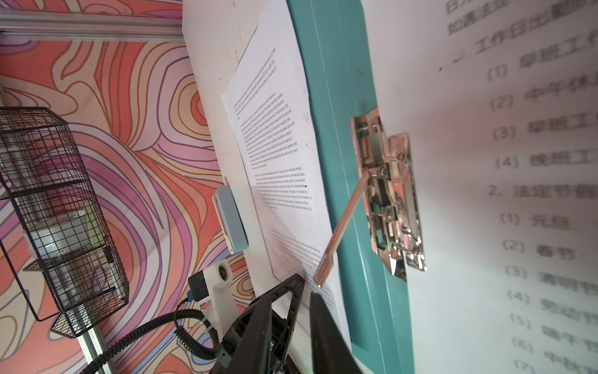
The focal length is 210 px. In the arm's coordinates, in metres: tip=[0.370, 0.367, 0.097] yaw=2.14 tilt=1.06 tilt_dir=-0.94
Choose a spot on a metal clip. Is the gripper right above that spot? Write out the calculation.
Metal clip: at (391, 194)
Spot straight below the gripper: (393, 244)
Gap right in the picture ≈ -0.007 m
Gap up in the picture ≈ 0.030 m
Picture right, in the arm's axes = (cos(yaw), sin(yaw)) = (cos(2.14), sin(2.14)) = (-0.539, 0.842)
Picture up, in the arm's axes = (-sin(yaw), cos(yaw)) = (-0.842, -0.539)
Move = gap right * picture right + gap up * picture up = -0.007 * (-0.539, 0.842) + 0.030 * (-0.842, -0.539) = (-0.021, -0.022) m
Target = tip + move = (0.370, 0.367) + (-0.021, -0.022) = (0.349, 0.345) m
Distance to move = sqrt((-0.021)^2 + (-0.022)^2) = 0.030 m
Lined up (within 0.02 m)? 0.030 >= 0.02, so no
